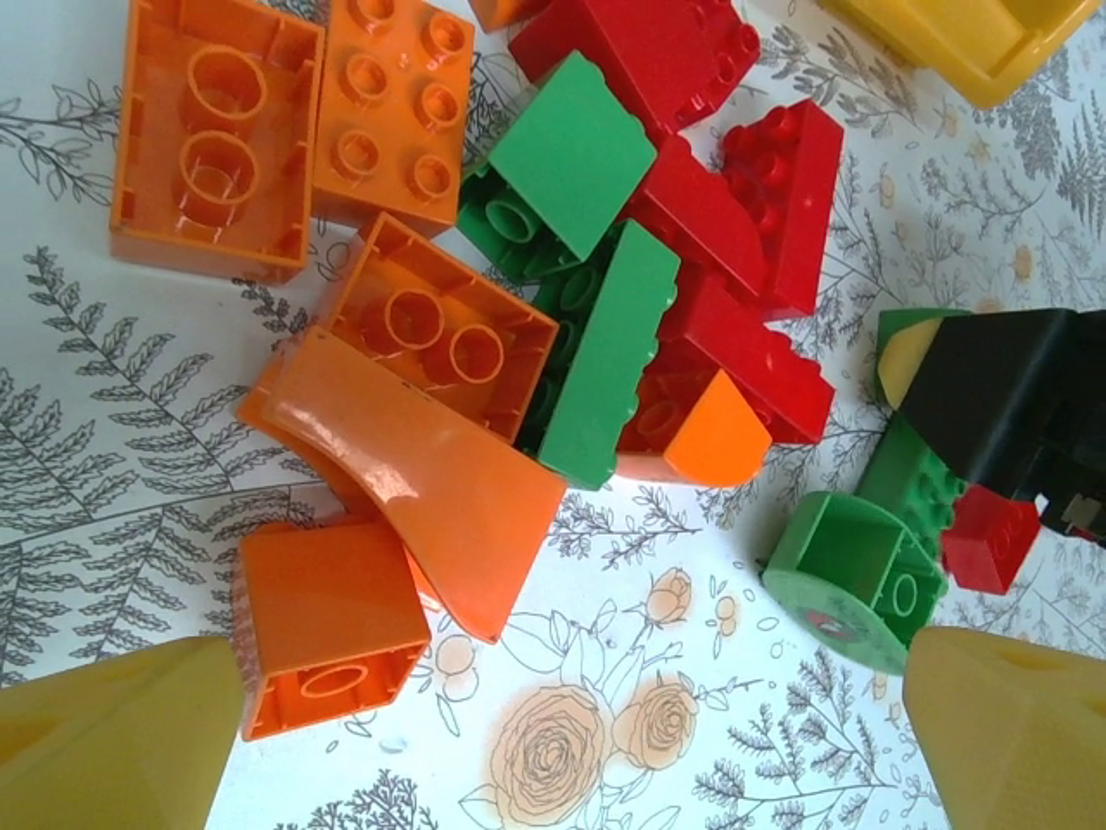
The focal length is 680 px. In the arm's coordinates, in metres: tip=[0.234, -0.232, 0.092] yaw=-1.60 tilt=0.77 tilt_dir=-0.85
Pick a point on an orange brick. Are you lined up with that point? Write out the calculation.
Orange brick: at (329, 623)
Spot straight below the gripper: (431, 601)
Error right in the picture: about -0.019 m
Error up in the picture: about -0.002 m
Picture right, in the arm's axes = (cos(yaw), sin(yaw)) = (cos(-1.60), sin(-1.60)) = (-0.029, -1.000)
Picture up, in the arm's axes = (-sin(yaw), cos(yaw)) = (1.000, -0.029)
Move = error right * picture right + error up * picture up = -0.019 * (-0.029, -1.000) + (-0.002) * (1.000, -0.029) = (-0.001, 0.019) m
Goal = tip + move = (0.234, -0.232) + (-0.001, 0.019) = (0.233, -0.213) m
Distance to move = sqrt((-0.001)^2 + 0.019^2) = 0.019 m
Lined up (within 0.02 m)? 0.019 < 0.02, so yes
